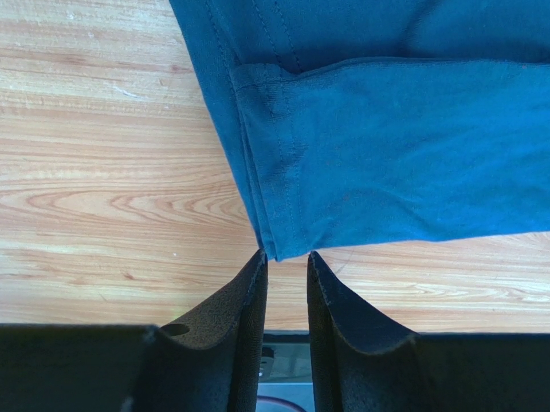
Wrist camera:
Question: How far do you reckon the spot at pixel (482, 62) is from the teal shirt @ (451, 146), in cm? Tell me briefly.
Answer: Around 4.1 cm, point to point.

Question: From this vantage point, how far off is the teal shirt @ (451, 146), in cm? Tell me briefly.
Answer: 16.6 cm from the camera.

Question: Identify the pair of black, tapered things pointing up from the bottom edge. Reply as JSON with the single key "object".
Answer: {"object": "gripper fingers"}

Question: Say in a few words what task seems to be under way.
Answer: folding a blue garment

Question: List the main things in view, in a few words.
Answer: blue cloth garment, wooden surface, black gripper fingers

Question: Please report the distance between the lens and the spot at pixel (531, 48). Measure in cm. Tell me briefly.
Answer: 13.6 cm, roughly.

